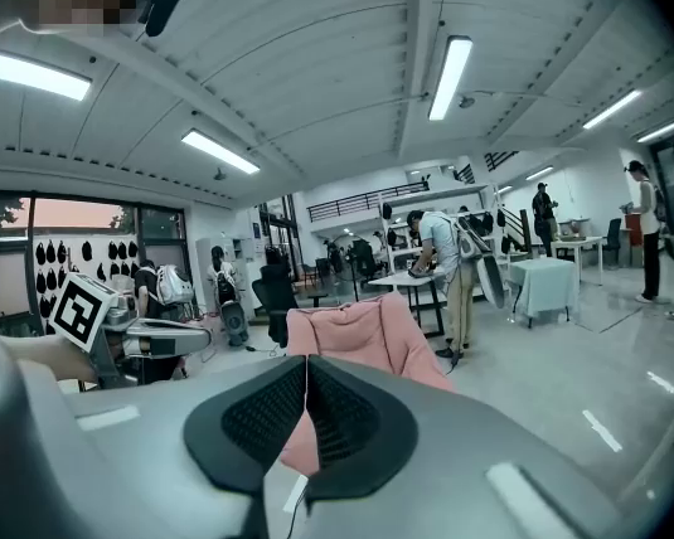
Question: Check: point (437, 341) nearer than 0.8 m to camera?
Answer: No.

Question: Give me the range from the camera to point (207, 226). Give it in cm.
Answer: I'd say 333.8 cm.

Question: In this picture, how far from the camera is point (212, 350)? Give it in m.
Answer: Roughly 2.512 m from the viewpoint.

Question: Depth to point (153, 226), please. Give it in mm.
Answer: Roughly 2385 mm.

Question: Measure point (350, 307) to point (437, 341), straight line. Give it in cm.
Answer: Somewhere around 153.6 cm.

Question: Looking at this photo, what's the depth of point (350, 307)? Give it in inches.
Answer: I'd say 40.8 in.

